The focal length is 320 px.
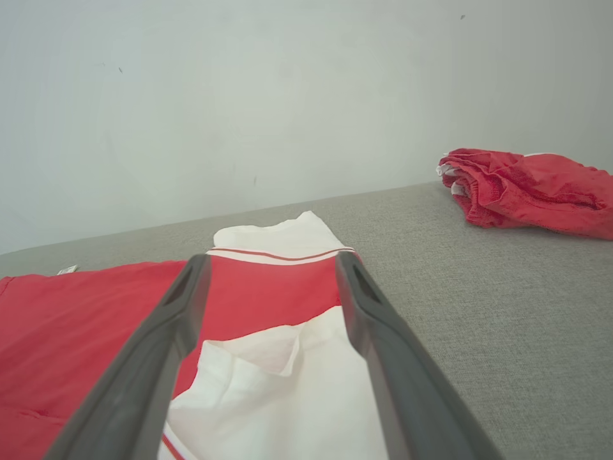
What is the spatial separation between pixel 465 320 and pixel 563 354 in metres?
0.056

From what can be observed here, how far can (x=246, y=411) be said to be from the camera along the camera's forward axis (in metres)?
0.166

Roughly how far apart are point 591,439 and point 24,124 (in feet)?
2.910

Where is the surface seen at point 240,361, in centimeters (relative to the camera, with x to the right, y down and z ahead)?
(-4.0, 7.9, 18.3)

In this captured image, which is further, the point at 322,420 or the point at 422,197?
the point at 422,197

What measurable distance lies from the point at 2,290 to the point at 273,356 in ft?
1.144

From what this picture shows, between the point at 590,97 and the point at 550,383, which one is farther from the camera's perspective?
the point at 590,97

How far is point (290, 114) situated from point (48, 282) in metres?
0.454

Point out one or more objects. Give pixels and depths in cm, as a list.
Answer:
- folded white sleeve (285,377): 18.8 cm

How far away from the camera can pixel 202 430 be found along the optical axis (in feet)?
0.516

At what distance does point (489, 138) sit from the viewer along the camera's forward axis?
1.965 ft

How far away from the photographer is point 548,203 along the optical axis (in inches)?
11.70

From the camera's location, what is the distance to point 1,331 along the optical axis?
261 mm

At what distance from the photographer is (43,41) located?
0.536 meters

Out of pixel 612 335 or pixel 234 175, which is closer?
pixel 612 335

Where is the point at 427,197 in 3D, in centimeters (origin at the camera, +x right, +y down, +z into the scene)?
(15.1, -4.1, 41.1)

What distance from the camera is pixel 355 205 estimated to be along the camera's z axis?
423 millimetres

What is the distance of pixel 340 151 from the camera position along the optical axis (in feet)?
2.008
